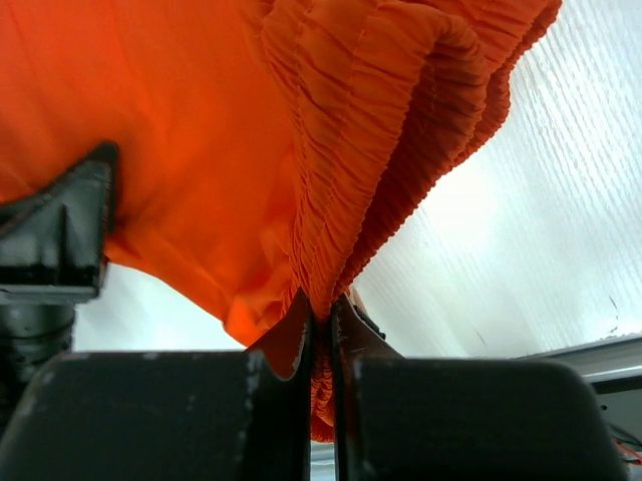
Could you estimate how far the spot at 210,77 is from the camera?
The spot at 210,77 sits about 241 millimeters away.

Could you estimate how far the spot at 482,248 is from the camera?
The spot at 482,248 sits about 296 millimeters away.

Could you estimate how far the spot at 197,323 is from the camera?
The spot at 197,323 sits about 427 millimeters away.

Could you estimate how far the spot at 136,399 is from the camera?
The spot at 136,399 sits about 36 millimeters away.

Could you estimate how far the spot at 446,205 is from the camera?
The spot at 446,205 sits about 286 millimeters away.

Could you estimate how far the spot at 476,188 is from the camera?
The spot at 476,188 sits about 273 millimeters away.

